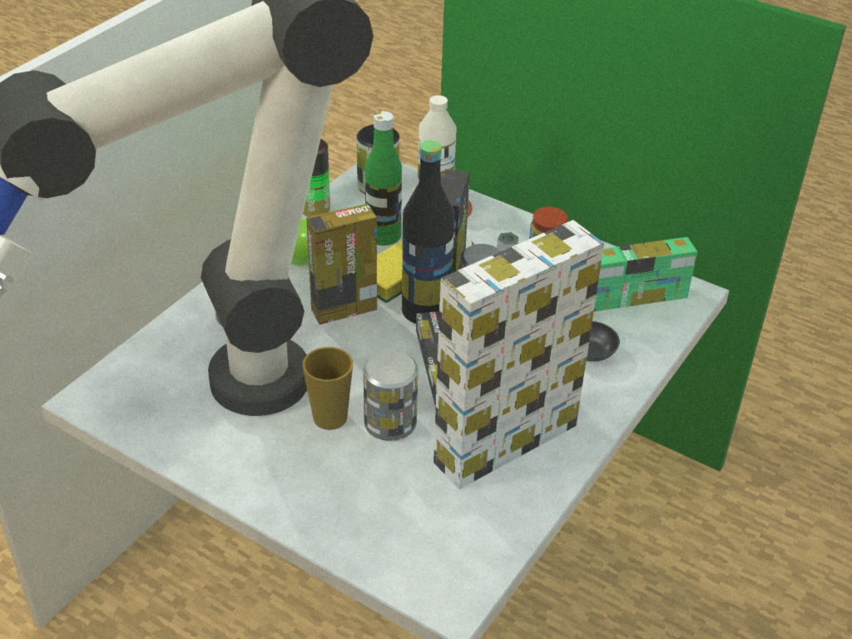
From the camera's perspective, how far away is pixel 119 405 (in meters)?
1.681

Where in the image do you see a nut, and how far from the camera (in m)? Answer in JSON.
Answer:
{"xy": [507, 240], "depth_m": 1.988}

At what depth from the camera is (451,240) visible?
174.5 cm

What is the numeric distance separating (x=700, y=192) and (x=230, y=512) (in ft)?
3.539

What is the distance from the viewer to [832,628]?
2.215 metres

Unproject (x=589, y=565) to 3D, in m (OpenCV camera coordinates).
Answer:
(0.319, 0.480, 2.312)

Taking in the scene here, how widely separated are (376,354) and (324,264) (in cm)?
20.6

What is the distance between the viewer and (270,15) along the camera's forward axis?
4.456 feet

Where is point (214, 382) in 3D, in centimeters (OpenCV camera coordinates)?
(-29.9, 8.9, 167.3)

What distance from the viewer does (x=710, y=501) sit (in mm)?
2442

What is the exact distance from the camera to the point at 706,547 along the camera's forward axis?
92.61 inches

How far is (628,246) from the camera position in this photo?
1833 millimetres

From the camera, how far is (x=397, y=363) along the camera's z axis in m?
1.600

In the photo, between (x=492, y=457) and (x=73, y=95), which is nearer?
(x=73, y=95)

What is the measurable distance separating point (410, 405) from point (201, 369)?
0.339m

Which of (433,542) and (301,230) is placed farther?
(301,230)

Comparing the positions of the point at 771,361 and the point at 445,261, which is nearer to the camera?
the point at 445,261

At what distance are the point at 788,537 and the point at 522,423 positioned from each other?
1.040 m

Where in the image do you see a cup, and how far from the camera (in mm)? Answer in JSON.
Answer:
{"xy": [327, 391], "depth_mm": 1594}
